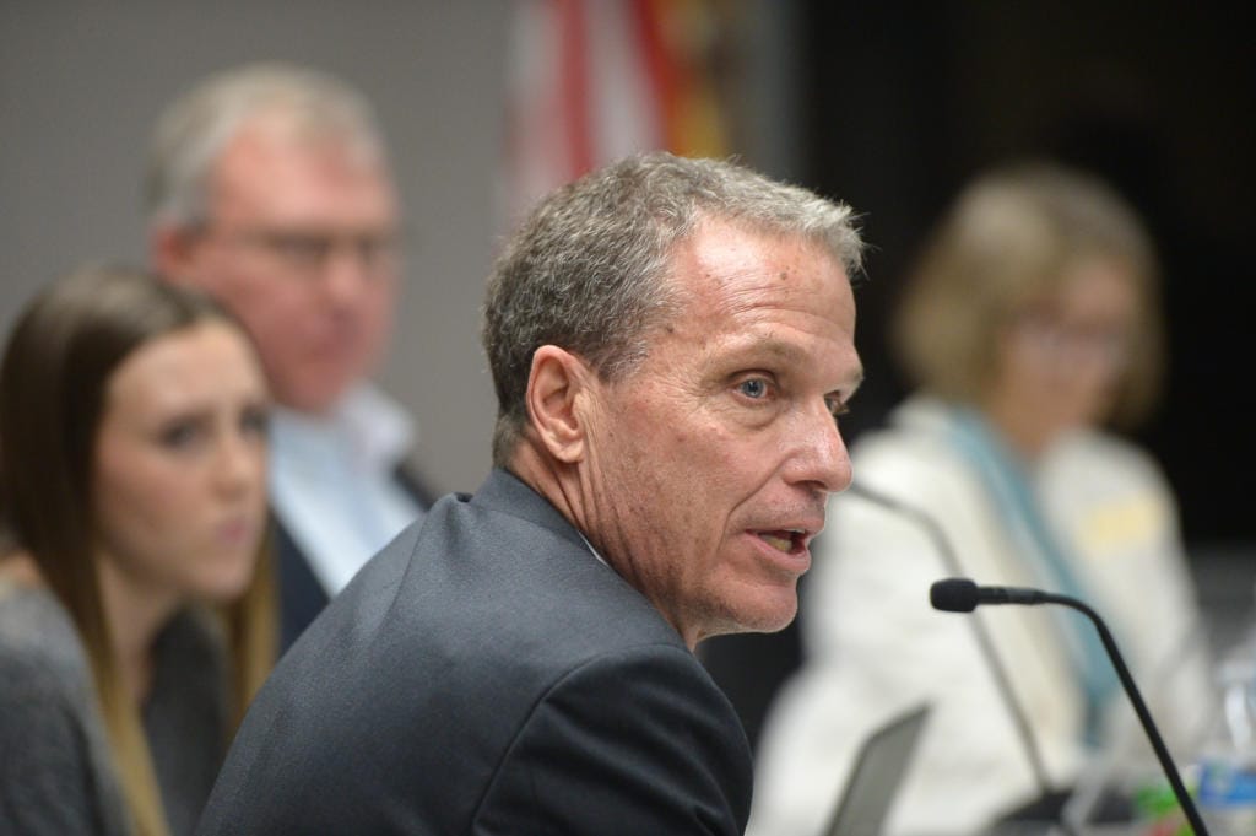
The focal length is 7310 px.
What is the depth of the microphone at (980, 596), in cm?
367.5
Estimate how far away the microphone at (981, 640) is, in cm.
388.8
